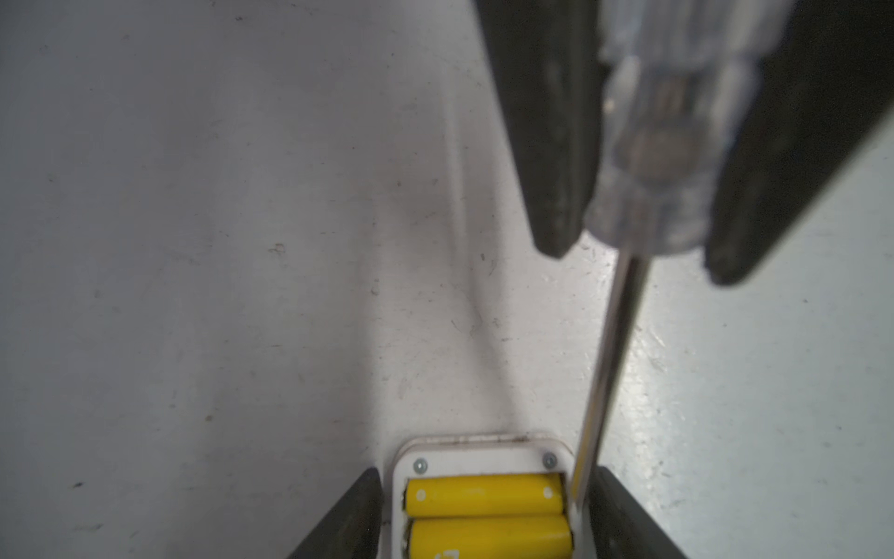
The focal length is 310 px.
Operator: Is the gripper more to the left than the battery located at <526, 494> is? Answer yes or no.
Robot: Yes
